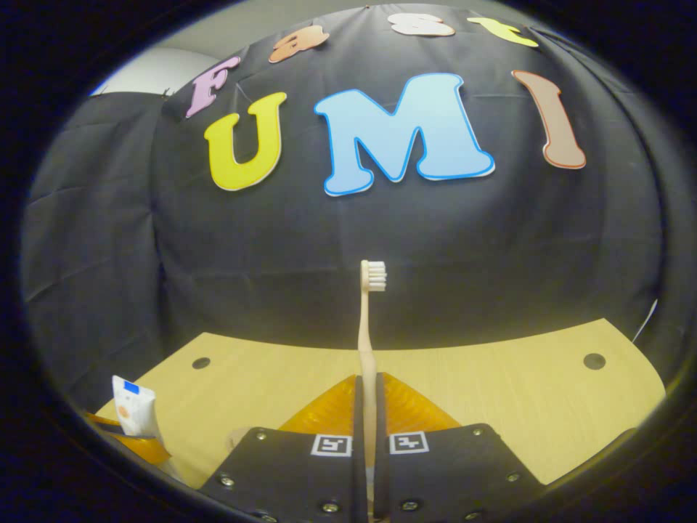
depth to the point at x=346, y=341	0.559 metres
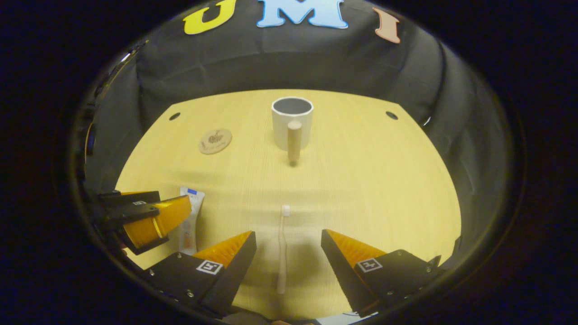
depth to the coaster at x=215, y=141	0.328 metres
